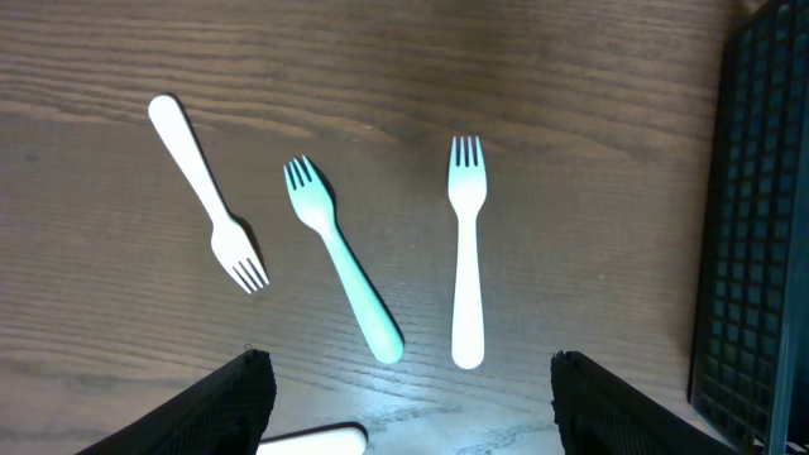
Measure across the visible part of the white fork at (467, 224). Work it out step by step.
True span ≈ 15.9 cm
Endpoints: (467, 138), (467, 368)
Span in pixels = 368 - 138 = 230 px
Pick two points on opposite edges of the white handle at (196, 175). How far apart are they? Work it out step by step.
True span ≈ 10.2 cm
Endpoints: (157, 96), (219, 219)
Span in pixels = √((219 - 157)² + (219 - 96)²) = 138 px
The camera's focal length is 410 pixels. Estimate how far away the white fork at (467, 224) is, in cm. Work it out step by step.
Distance from the camera = focal length × true span / span in pixels = 410 × 15.9 / 230 = 28.3 cm
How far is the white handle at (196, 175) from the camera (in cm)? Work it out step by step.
Distance from the camera = focal length × true span / span in pixels = 410 × 10.2 / 138 = 30.3 cm
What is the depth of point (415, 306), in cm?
29.0
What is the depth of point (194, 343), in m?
0.299
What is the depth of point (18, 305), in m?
0.308
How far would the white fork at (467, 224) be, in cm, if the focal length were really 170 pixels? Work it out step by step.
Distance from the camera = focal length × true span / span in pixels = 170 × 15.9 / 230 = 11.8 cm
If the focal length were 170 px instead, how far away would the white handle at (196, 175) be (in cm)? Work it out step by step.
Distance from the camera = focal length × true span / span in pixels = 170 × 10.2 / 138 = 12.6 cm
